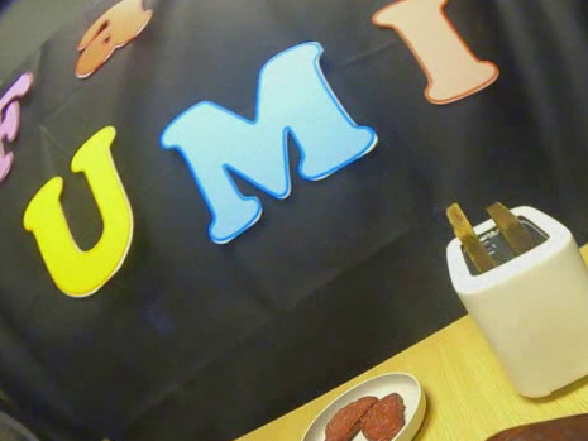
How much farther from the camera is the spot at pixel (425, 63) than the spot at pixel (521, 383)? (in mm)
438 mm farther.
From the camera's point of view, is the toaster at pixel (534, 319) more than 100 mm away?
yes
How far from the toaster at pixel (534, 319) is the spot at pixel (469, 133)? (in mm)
Straight line: 548 mm.
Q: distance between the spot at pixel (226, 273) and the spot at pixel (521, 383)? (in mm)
Roughly 597 mm in a straight line.
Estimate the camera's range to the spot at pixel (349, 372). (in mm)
750 mm from the camera.
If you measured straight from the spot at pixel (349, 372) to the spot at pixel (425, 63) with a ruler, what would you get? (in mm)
About 715 mm, straight-line.
